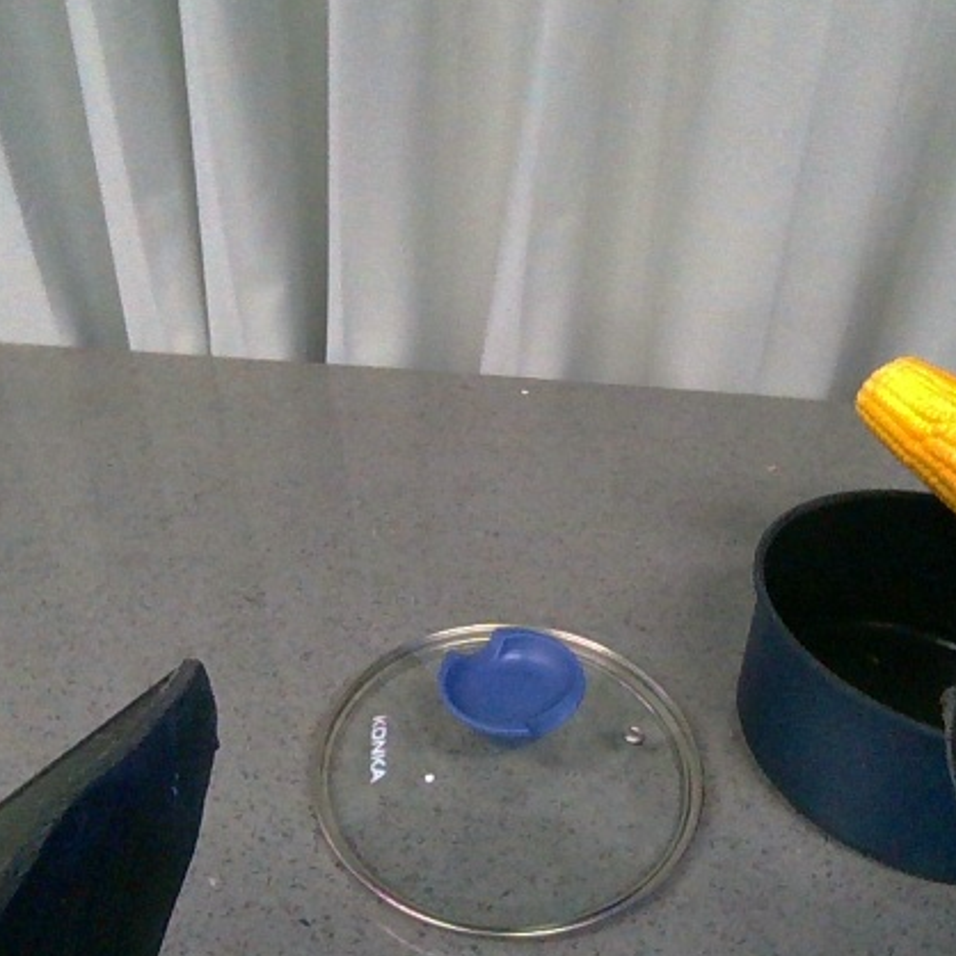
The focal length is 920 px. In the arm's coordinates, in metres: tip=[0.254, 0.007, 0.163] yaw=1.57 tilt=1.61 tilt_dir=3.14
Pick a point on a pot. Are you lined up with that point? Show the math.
Pot: at (879, 721)
Spot straight below the gripper: below the image
Gap right in the image ~ 0.138 m
Gap up in the image ~ 0.171 m
Image right, in the arm's axes = (cos(yaw), sin(yaw)) = (cos(1.57), sin(1.57)) = (0.001, 1.000)
Image up, in the arm's axes = (-sin(yaw), cos(yaw)) = (-1.000, 0.001)
Move = gap right * image right + gap up * image up = 0.138 * (0.001, 1.000) + 0.171 * (-1.000, 0.001) = (-0.171, 0.138) m
Target = tip + move = (0.254, 0.007) + (-0.171, 0.138) = (0.083, 0.145) m
Length of the move = sqrt((-0.171)**2 + 0.138**2) = 0.220 m
Lined up (within 0.02 m)? 0.220 >= 0.02, so no
